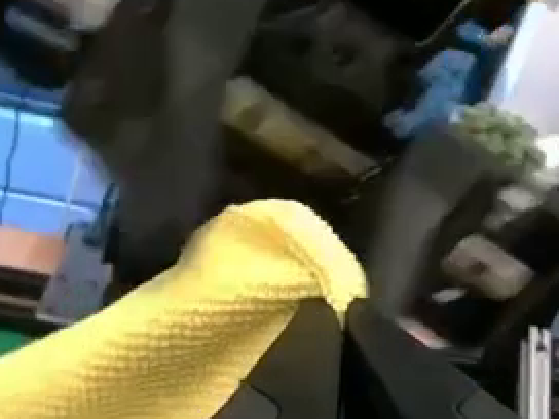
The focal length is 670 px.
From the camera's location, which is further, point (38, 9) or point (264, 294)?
point (38, 9)

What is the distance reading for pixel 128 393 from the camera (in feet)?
0.375

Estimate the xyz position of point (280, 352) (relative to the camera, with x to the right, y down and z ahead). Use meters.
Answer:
(0.000, 0.018, 0.083)

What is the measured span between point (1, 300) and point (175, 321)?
541 millimetres

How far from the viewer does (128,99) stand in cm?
16.4

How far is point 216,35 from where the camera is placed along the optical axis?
15.8 cm

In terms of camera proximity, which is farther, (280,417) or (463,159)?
(463,159)

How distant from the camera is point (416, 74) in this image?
183 mm

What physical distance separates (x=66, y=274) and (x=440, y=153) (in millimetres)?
535

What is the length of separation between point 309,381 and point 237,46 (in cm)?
10.3

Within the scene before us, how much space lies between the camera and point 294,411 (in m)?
0.068

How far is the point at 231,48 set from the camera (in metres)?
0.159

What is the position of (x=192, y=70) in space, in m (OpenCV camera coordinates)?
(-0.021, -0.033, 0.158)

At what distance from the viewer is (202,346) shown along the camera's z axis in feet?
0.370

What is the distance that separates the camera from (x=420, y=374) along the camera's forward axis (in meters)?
0.077

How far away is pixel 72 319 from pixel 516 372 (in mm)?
421

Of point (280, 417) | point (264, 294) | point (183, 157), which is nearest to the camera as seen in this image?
point (280, 417)

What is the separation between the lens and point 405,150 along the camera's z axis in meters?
0.182

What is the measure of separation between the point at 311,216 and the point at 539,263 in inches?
4.35

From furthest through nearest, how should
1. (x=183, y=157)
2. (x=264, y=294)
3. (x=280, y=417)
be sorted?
(x=183, y=157), (x=264, y=294), (x=280, y=417)

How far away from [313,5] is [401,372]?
0.117 meters

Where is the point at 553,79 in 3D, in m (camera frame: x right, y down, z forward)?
(1.191, -0.568, 2.932)

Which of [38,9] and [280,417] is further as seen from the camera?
[38,9]
